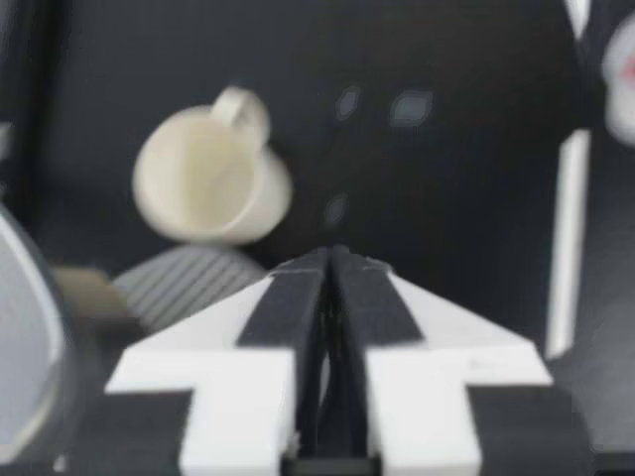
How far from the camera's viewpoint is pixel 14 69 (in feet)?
1.583

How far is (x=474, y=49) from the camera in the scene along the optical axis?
16.78 inches

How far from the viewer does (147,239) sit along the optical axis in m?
0.466

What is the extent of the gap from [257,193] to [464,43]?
0.606ft

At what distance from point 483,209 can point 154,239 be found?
0.236m

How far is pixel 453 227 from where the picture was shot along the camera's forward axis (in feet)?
1.365

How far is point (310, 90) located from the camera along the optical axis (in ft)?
1.472

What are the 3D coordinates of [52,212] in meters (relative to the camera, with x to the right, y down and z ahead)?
(-0.219, -0.017, 0.486)

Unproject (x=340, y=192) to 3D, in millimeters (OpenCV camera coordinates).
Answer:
(3, -29, 436)

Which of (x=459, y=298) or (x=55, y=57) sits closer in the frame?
(x=459, y=298)

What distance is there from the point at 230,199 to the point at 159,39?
0.142m

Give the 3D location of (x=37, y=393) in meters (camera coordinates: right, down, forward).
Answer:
(-0.073, 0.039, 0.154)

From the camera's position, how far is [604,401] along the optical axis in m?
0.388

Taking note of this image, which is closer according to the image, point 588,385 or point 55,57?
point 588,385

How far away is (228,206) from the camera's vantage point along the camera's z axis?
0.444 meters

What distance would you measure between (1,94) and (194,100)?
151mm

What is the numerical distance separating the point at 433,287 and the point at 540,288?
2.65 inches

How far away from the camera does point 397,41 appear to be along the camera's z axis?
1.440 ft

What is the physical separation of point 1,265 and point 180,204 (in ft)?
0.824

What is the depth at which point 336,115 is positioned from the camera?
17.41 inches

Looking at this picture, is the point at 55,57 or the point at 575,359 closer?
the point at 575,359
